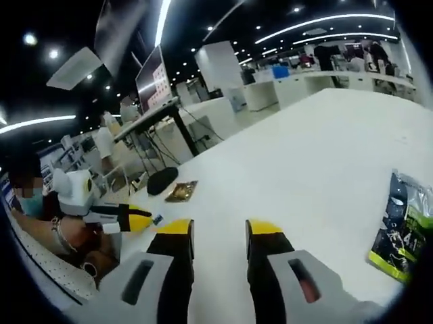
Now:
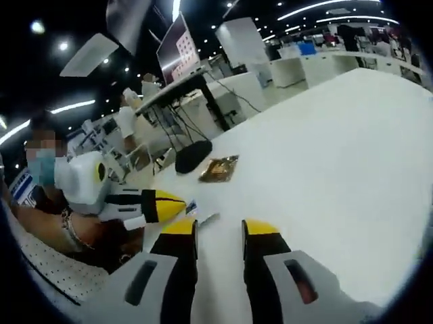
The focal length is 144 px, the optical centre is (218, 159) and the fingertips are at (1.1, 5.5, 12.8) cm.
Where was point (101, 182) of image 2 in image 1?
[89, 192]
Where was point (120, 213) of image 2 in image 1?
[101, 219]
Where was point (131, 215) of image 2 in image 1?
[110, 221]
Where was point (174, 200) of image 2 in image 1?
[144, 215]
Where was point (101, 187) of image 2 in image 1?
[88, 196]
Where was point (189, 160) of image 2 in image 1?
[159, 184]
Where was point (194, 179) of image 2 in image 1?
[162, 200]
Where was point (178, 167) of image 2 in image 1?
[150, 189]
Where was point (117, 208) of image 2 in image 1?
[99, 215]
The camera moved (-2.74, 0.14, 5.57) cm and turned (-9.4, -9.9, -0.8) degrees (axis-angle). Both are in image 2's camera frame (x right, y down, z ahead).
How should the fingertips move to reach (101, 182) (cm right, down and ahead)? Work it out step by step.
Match in image 1: (89, 192)
Lens distortion: too large to triangulate
Depth by eye ~ 14.1 cm
Right of the camera ~ -15.5 cm
Down from the camera ~ 3.1 cm
Offset = (right, down, depth) - fingertips = (-15.5, 3.1, 14.1) - (1.1, 5.5, 12.8) = (-16.6, -2.4, 1.3) cm
Between the fingers? no
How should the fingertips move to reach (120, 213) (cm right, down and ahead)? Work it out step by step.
Match in image 1: (101, 219)
Lens distortion: too large to triangulate
Depth by eye ~ 14.4 cm
Right of the camera ~ -12.8 cm
Down from the camera ~ 7.1 cm
Offset = (right, down, depth) - fingertips = (-12.8, 7.1, 14.4) - (1.1, 5.5, 12.8) = (-13.9, 1.6, 1.6) cm
Between the fingers? no
